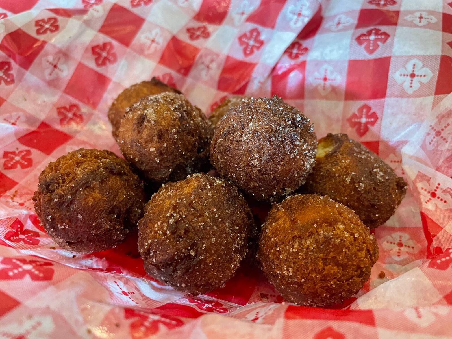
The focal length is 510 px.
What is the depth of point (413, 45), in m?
0.22
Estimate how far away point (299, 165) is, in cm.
17.5
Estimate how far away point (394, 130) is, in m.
0.22
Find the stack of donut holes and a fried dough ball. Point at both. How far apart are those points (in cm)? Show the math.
Stack of donut holes: pixel (220, 200), depth ≈ 17.3 cm
Fried dough ball: pixel (195, 233), depth ≈ 16.4 cm
Difference in the image plane ≈ 1.3 cm
Depth difference = 17.3 - 16.4 = 0.9 cm
Total distance = √(difference in the image plane² + depth difference²) = √(1.3² + 0.9²) = 1.6 cm
